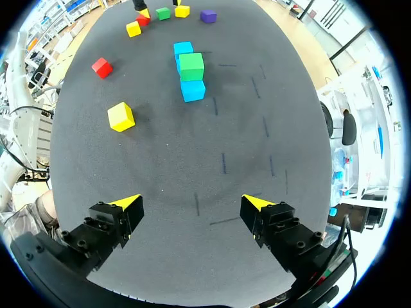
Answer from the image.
How far does the bare black tabletop at (257,128) lie from the point of view of this shot? In mm, please. Reply in plain English.
=> Estimated at 203 mm.
distance camera pixel (160,249)
In mm, please. Reply in plain English.
=> Roughly 175 mm from the viewpoint.
I need to know if pixel (199,48) is closer than 490 mm to the camera.
=> yes
Where along the depth axis is pixel (240,70), counting from the camera? In mm, please. Reply in plain English.
=> Around 215 mm.
What's the depth to pixel (276,94)? In mm, please. Reply in plain English.
=> Around 214 mm.
What depth does the camera see pixel (234,42) at? In mm, please. Reply in plain English.
=> Looks like 225 mm.
